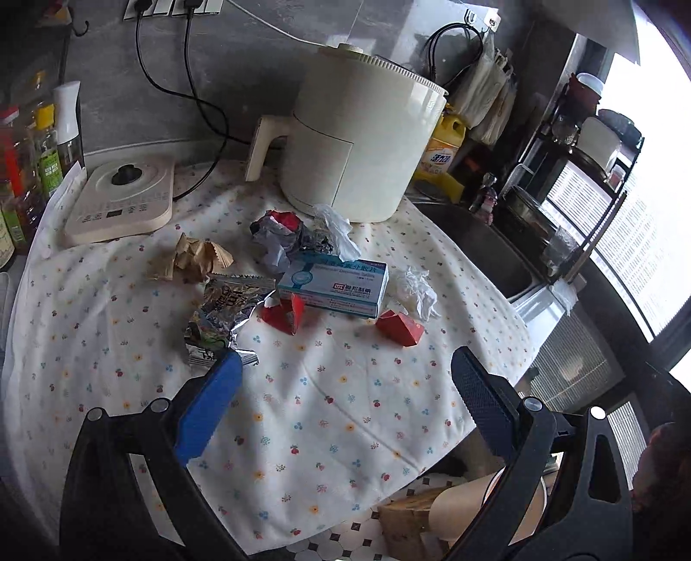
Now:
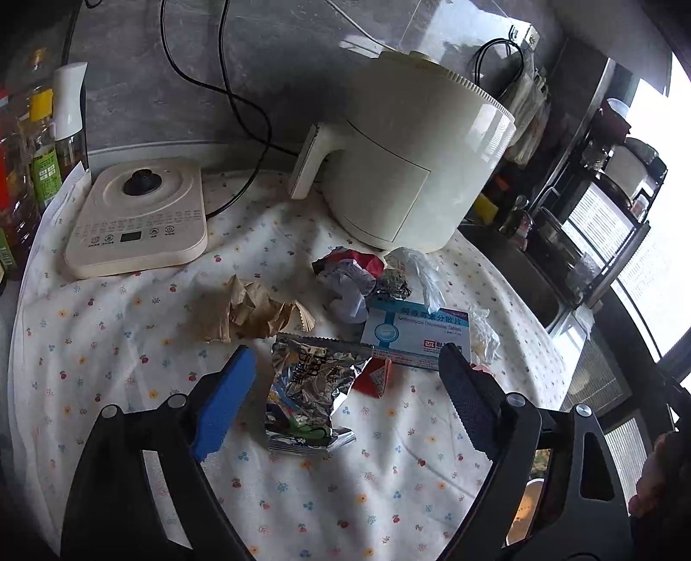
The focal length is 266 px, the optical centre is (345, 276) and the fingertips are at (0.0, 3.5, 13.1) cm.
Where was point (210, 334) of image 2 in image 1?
[160, 276]
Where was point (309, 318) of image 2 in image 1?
[226, 256]
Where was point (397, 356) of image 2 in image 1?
[309, 297]
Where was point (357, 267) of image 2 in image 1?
[274, 222]
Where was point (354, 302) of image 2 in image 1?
[275, 253]
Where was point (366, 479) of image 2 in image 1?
[265, 400]
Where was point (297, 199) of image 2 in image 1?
[250, 181]
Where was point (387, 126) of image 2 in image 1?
[318, 110]
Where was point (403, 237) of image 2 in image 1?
[341, 207]
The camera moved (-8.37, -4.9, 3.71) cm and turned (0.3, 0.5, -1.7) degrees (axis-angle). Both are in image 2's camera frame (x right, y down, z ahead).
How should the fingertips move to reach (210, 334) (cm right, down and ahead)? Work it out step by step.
In image 1: (160, 276)
Lens distortion: too large to triangulate
Depth by eye ~ 18.3 cm
Right of the camera ~ -10.4 cm
Down from the camera ~ 4.5 cm
From the fingertips = (right, down, depth) - fingertips = (-10.4, 4.5, 18.3) - (0.0, 3.5, 13.1) = (-10.4, 1.0, 5.2) cm
Between the fingers? no
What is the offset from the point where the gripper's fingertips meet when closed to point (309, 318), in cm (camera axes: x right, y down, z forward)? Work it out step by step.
In image 1: (226, 256)
Lens distortion: too large to triangulate
Depth by eye ~ 18.8 cm
Right of the camera = (x - centre x) * depth / focal length = (309 - 345) * 18.8 / 266 = -2.5 cm
Down from the camera = (y - centre y) * depth / focal length = (318 - 276) * 18.8 / 266 = 3.0 cm
From the fingertips = (right, down, depth) - fingertips = (-2.5, 3.0, 18.8) - (0.0, 3.5, 13.1) = (-2.5, -0.5, 5.7) cm
Between the fingers? no
